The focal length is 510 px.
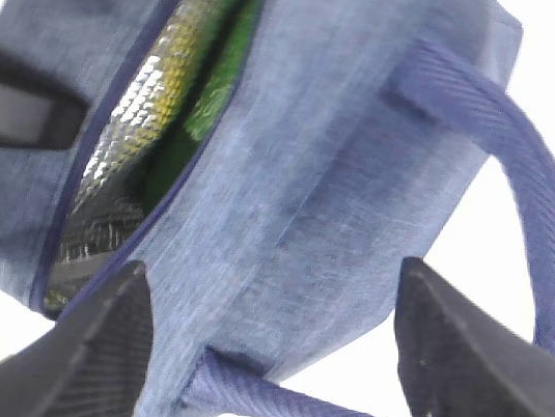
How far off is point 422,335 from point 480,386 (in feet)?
0.077

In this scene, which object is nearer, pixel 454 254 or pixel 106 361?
pixel 106 361

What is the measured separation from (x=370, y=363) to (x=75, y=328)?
26.1 cm

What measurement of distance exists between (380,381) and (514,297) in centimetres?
9.4

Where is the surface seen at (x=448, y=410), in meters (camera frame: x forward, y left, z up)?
(0.090, -0.029, -0.034)

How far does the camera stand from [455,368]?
0.086 metres

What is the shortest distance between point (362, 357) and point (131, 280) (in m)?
0.246

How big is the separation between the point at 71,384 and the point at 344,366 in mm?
273

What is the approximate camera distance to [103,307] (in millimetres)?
94

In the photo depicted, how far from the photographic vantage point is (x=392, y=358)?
314mm

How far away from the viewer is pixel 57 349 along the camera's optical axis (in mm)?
81

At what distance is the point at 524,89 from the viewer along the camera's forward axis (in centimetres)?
28.6

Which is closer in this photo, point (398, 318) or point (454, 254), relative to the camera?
point (398, 318)

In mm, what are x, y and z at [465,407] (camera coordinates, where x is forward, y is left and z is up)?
(82, -30, -31)

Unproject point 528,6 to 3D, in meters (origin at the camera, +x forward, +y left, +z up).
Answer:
(0.291, -0.144, 0.116)

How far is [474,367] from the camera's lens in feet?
0.259

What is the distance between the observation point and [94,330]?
8.6 centimetres

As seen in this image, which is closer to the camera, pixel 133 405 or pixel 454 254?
pixel 133 405

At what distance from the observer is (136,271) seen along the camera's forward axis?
0.109m

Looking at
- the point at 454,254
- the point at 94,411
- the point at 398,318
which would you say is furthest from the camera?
the point at 454,254

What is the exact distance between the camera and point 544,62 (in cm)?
28.2

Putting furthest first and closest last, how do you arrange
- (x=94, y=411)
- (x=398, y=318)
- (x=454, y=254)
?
(x=454, y=254) → (x=398, y=318) → (x=94, y=411)

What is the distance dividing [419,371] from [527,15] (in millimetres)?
262
